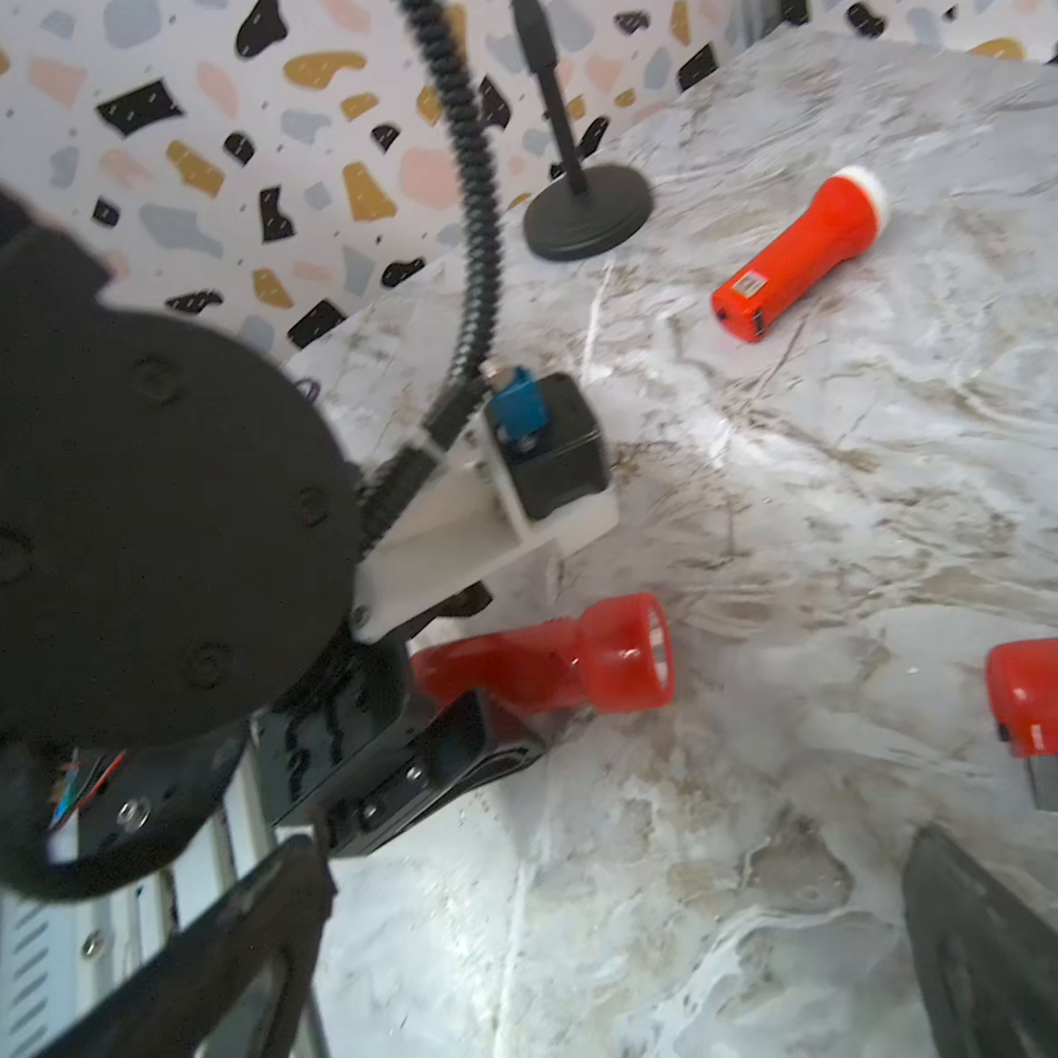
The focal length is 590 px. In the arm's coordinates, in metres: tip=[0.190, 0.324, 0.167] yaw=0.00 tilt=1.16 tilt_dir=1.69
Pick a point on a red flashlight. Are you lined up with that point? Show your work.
Red flashlight: pixel (841, 222)
Going straight down, the gripper lands at: (729, 961)
Gap right in the picture ≈ 0.113 m
Gap up in the picture ≈ 0.345 m
Picture right, in the arm's axes = (cos(yaw), sin(yaw)) = (cos(0.00), sin(0.00)) = (1.000, 0.000)
Picture up, in the arm's axes = (-sin(yaw), cos(yaw)) = (0.000, 1.000)
Move = gap right * picture right + gap up * picture up = 0.113 * (1.000, 0.000) + 0.345 * (0.000, 1.000) = (0.113, 0.345) m
Target = tip + move = (0.190, 0.324) + (0.113, 0.345) = (0.303, 0.669) m
Length of the move = sqrt(0.113^2 + 0.345^2) = 0.363 m
Lined up (within 0.02 m)? 0.363 >= 0.02, so no
